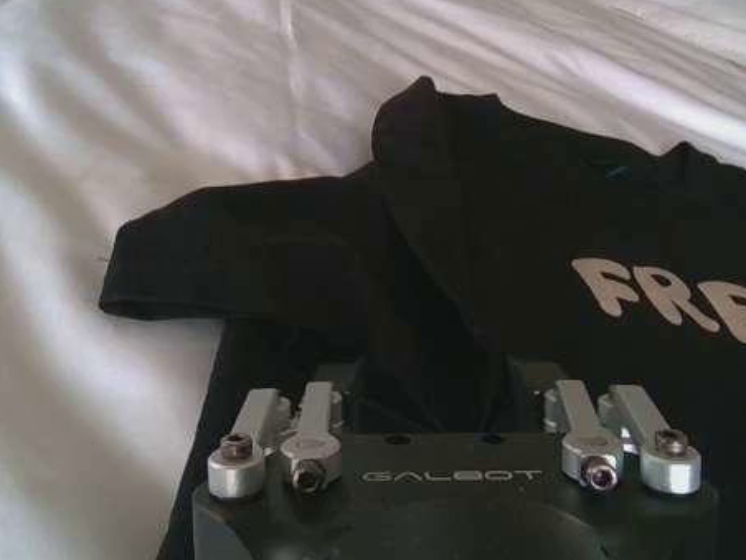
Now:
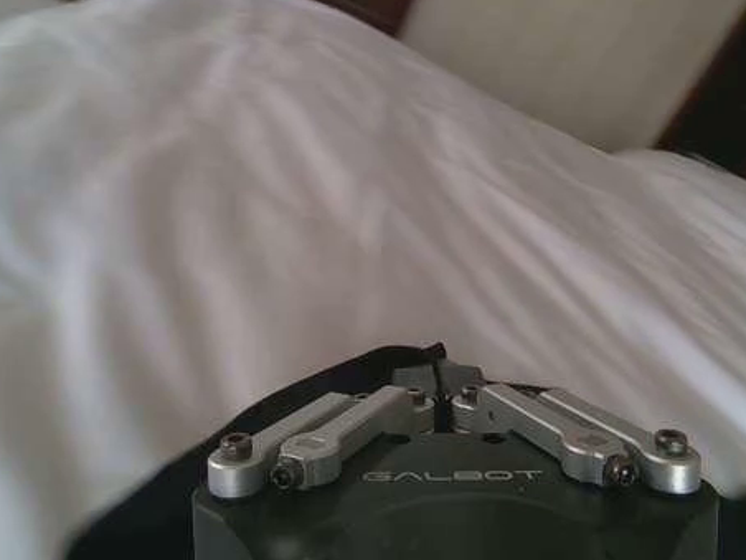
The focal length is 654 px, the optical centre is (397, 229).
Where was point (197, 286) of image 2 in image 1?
[128, 69]
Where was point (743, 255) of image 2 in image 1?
[661, 15]
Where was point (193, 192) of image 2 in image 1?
[104, 15]
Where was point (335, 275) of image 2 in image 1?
[260, 51]
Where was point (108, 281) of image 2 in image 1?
[40, 73]
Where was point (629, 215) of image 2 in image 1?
out of view
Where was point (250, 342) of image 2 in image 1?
[190, 97]
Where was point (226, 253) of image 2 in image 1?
[150, 48]
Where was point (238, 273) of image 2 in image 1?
[165, 58]
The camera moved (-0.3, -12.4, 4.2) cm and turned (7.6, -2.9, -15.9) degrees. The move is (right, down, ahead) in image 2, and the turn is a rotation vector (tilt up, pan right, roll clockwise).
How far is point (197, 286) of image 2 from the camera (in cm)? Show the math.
Match in image 1: (128, 69)
Lens distortion: small
Corrected for the turn = (128, 69) rotated by (-7.6, 2.9, 15.9) degrees = (212, 100)
Shift in y = 100 - 286 = -186 px
Pixels from centre = 100 - 229 = -129 px
Depth = (focal length · move down - pixels from centre · move ahead) / shift = (654 · (-12.4) - (-129) · 4.2) / (-186) = (-8109.6 - (-541.8)) / (-186) = -7567.8 / (-186) = 40.7 cm
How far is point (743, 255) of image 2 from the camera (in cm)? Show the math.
Match in image 1: (661, 15)
Lens distortion: small
Corrected for the turn = (661, 15) rotated by (-7.6, 2.9, 15.9) degrees = (729, 186)
Shift in y = 186 - 255 = -69 px
Pixels from centre = 186 - 229 = -43 px
Depth = (focal length · move down - pixels from centre · move ahead) / shift = (654 · (-12.4) - (-43) · 4.2) / (-69) = (-8109.6 - (-180.6)) / (-69) = -7929 / (-69) = 114.9 cm
